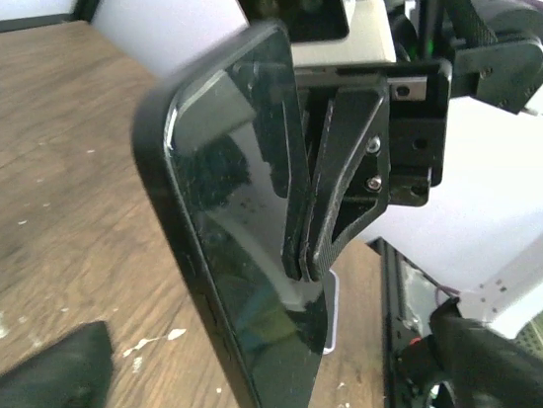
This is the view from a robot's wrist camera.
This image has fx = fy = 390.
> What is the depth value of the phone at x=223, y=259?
0.090 meters
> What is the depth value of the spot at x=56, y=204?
0.406 meters
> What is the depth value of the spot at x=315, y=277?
0.143 meters
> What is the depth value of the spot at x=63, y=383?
0.074 meters
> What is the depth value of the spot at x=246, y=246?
0.102 meters
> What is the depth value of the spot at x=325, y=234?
0.143 meters
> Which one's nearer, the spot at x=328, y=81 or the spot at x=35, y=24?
the spot at x=328, y=81
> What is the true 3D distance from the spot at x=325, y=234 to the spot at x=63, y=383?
0.094 meters
